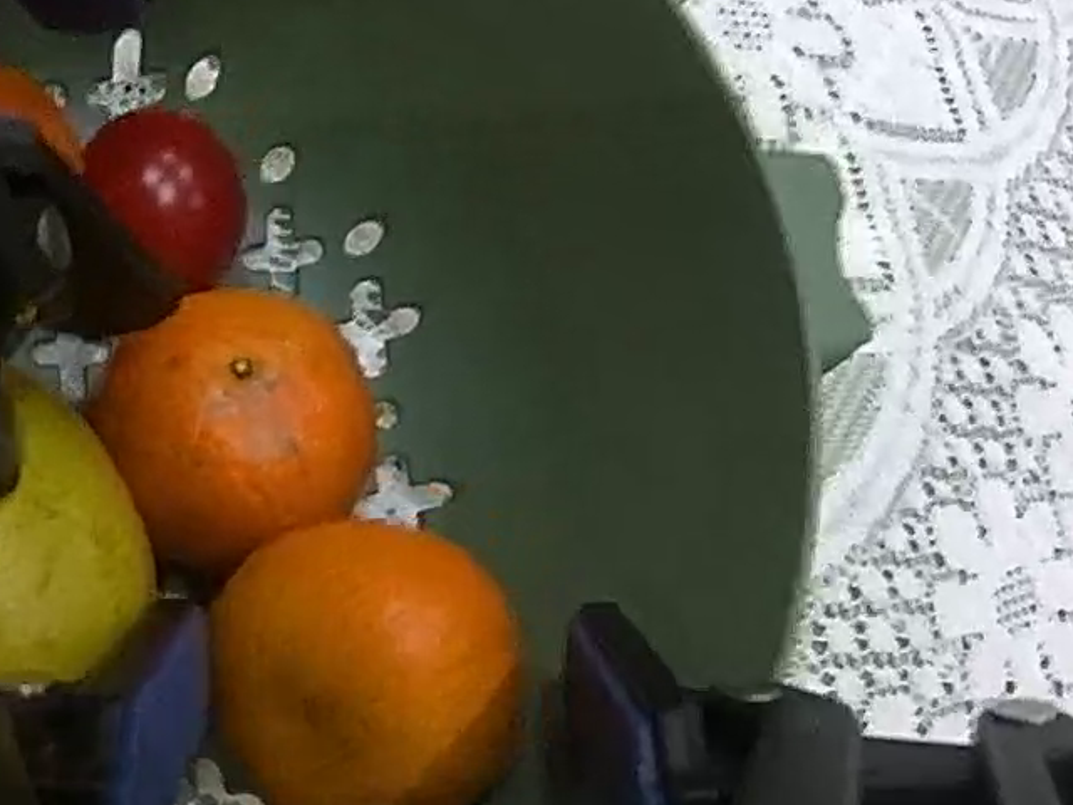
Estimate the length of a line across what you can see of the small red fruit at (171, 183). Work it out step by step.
Actual span ≈ 2.8 cm
Opposite edges: (111, 123), (237, 248)
Span in pixels = √((237 − 111)² + (248 − 123)²) = 177 px
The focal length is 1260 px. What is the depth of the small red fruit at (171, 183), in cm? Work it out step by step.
Distance from the camera = focal length × actual span ÷ span in pixels = 1260 × 2.8 ÷ 177 = 19.9 cm
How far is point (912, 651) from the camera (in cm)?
25.8
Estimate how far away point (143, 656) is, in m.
0.127
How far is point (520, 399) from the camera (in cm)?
20.7
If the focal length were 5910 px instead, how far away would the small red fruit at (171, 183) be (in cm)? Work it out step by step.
Distance from the camera = focal length × actual span ÷ span in pixels = 5910 × 2.8 ÷ 177 = 93.5 cm
